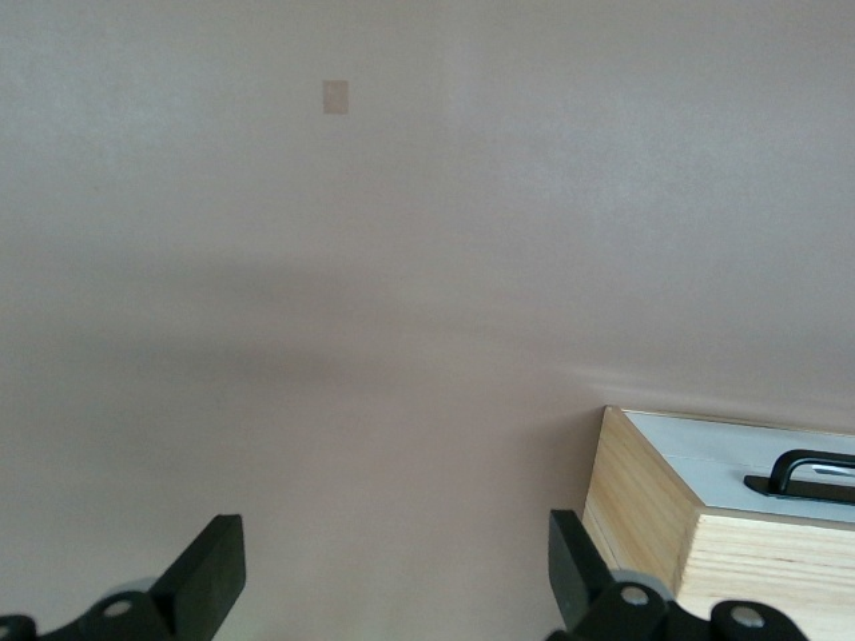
Operator: How far to the side of the end effector does the handle located at (779, 486) lie? No need to be exact.
Robot: right by 11 in
